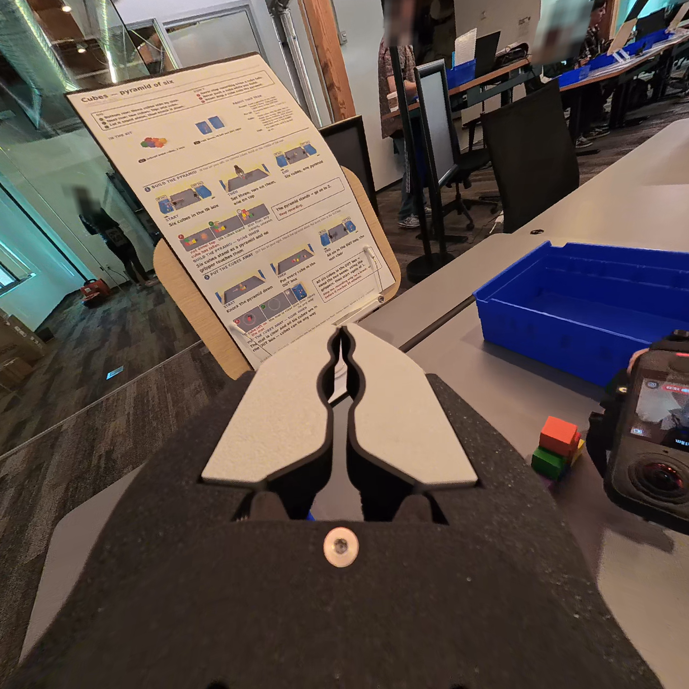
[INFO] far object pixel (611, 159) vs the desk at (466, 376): Pixel (611, 159).
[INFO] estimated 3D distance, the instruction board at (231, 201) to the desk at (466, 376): 17.6 inches.
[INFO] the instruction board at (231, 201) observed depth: 15.8 inches.
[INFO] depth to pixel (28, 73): 139.8 inches.
